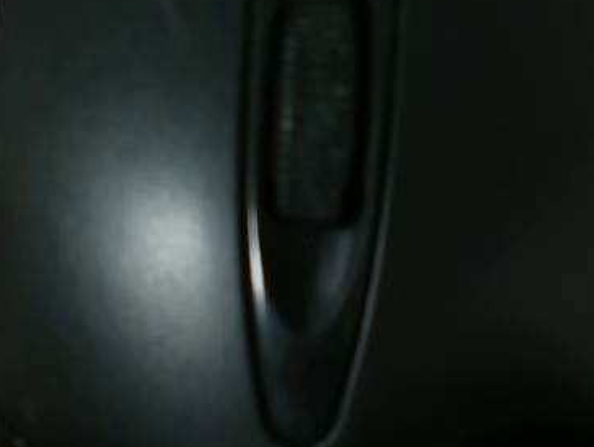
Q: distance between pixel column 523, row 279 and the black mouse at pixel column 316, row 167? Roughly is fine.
2 cm
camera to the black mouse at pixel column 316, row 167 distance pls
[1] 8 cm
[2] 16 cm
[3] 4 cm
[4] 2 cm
1
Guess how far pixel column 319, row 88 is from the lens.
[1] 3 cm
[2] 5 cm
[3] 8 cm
3
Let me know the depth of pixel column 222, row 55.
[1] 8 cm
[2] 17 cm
1
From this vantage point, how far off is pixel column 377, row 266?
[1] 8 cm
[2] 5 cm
1
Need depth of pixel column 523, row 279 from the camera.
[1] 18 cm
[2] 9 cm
2
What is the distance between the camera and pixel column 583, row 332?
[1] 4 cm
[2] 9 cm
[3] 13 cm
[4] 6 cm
2
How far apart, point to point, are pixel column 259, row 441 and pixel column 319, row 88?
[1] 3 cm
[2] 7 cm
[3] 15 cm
1
